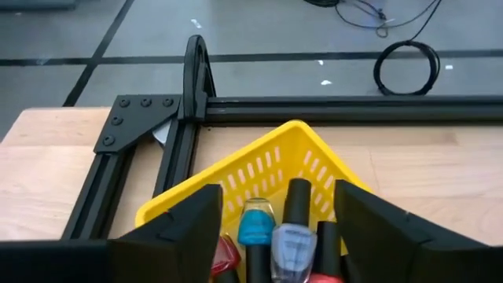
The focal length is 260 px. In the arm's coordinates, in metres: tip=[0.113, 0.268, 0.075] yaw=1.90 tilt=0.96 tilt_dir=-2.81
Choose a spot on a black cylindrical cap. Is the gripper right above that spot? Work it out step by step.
Black cylindrical cap: pixel (297, 201)
Going straight down, the gripper lands at: (270, 230)
Gap right in the picture ≈ 0.017 m
Gap up in the picture ≈ 0.014 m
Picture right, in the arm's axes = (cos(yaw), sin(yaw)) = (cos(1.90), sin(1.90)) = (-0.323, 0.946)
Picture up, in the arm's axes = (-sin(yaw), cos(yaw)) = (-0.946, -0.323)
Move = gap right × picture right + gap up × picture up = 0.017 × (-0.323, 0.946) + 0.014 × (-0.946, -0.323) = (-0.019, 0.012) m
Target = tip + move = (0.113, 0.268) + (-0.019, 0.012) = (0.094, 0.280) m
Distance to move = √((-0.019)² + 0.012²) = 0.022 m
Lined up (within 0.02 m)? 0.022 ≥ 0.02, so no
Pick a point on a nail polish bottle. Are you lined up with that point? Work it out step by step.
Nail polish bottle: pixel (294, 239)
Going straight down, the gripper lands at: (270, 230)
Gap right in the picture ≈ 0.012 m
Gap up in the picture ≈ -0.008 m
Picture right, in the arm's axes = (cos(yaw), sin(yaw)) = (cos(1.90), sin(1.90)) = (-0.323, 0.946)
Picture up, in the arm's axes = (-sin(yaw), cos(yaw)) = (-0.946, -0.323)
Move = gap right × picture right + gap up × picture up = 0.012 × (-0.323, 0.946) + (-0.008) × (-0.946, -0.323) = (0.004, 0.014) m
Target = tip + move = (0.113, 0.268) + (0.004, 0.014) = (0.117, 0.282) m
Distance to move = √(0.004² + 0.014²) = 0.015 m
Lined up (within 0.02 m)? 0.015 < 0.02, so yes
